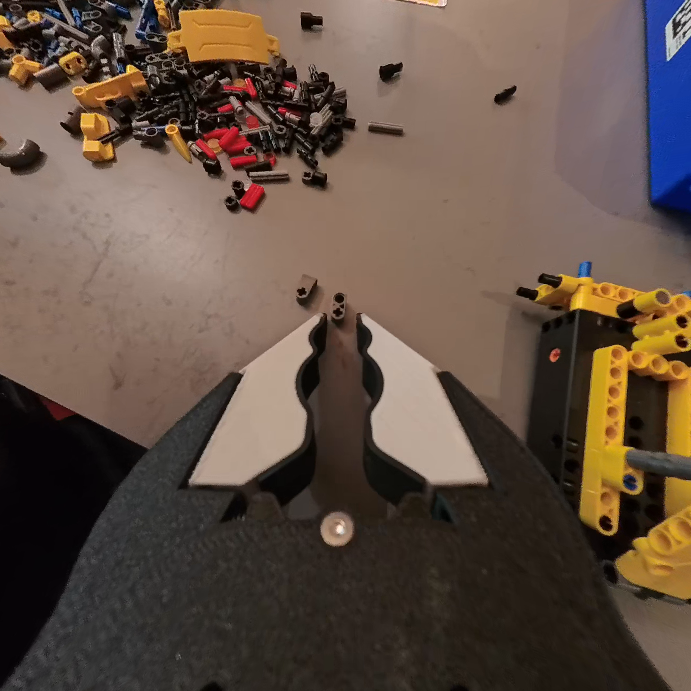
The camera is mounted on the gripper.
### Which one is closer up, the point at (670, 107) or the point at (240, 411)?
Should be the point at (240, 411).

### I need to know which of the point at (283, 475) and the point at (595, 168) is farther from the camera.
The point at (595, 168), I'd say.

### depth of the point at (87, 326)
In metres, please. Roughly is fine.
0.15 m, roughly.

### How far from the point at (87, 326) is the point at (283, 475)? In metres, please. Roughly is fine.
Approximately 0.15 m.

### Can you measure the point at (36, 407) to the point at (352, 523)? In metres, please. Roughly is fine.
Estimated: 0.32 m.

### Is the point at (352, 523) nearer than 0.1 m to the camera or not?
yes

